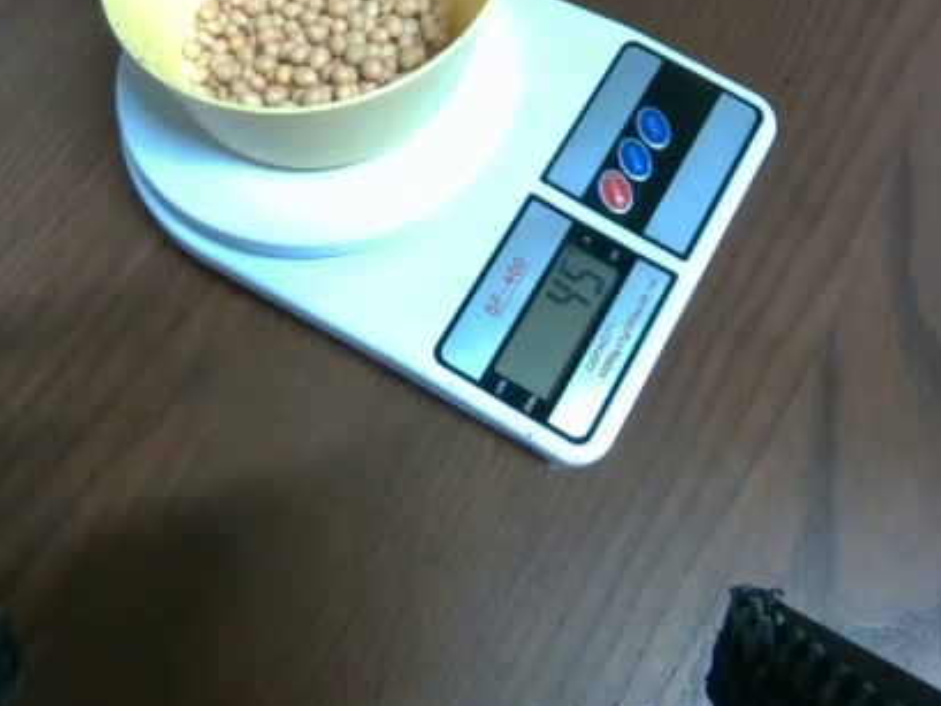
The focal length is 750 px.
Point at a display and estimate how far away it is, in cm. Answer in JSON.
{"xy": [578, 286], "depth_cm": 24.3}
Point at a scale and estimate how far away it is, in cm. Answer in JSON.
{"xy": [495, 254], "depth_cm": 24.7}
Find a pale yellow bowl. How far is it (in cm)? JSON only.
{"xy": [337, 134], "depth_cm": 21.4}
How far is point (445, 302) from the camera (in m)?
0.243
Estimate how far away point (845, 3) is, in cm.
29.1
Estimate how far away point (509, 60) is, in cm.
25.9
